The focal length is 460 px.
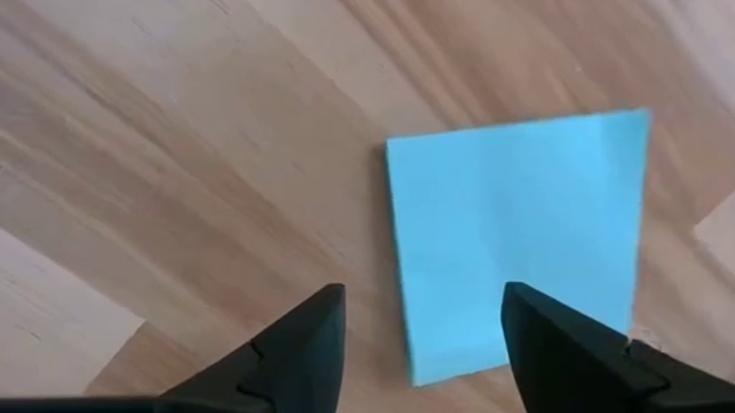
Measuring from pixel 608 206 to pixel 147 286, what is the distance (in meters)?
0.141

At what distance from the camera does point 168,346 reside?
0.453 ft

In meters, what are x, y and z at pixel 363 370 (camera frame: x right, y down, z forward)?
(-0.001, 0.053, 0.147)

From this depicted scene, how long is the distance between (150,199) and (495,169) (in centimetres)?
9.7

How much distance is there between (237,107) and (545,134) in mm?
87

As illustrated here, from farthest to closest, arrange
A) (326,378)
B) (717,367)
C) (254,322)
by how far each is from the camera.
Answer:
1. (717,367)
2. (254,322)
3. (326,378)

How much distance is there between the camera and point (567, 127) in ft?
0.434

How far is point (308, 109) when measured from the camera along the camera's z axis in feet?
0.408

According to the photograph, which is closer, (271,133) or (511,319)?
(511,319)

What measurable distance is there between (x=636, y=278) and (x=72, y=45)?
0.177 m

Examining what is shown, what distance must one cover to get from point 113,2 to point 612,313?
0.566 ft

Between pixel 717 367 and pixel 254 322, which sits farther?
pixel 717 367

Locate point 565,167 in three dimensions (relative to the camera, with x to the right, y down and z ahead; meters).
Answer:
(0.060, -0.012, 0.135)

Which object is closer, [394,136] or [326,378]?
[326,378]

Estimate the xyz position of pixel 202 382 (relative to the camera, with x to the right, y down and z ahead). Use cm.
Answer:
(-2.2, 2.4, 6.1)

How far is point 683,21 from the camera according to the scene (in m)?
0.127

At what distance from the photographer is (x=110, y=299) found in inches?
5.23

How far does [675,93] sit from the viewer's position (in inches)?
5.21

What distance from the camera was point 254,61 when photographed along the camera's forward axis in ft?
0.394

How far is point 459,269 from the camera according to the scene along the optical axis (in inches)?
5.54

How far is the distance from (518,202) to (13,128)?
0.138 meters

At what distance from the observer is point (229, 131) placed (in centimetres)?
12.4

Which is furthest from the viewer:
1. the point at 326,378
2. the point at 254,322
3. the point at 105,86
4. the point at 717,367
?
the point at 717,367
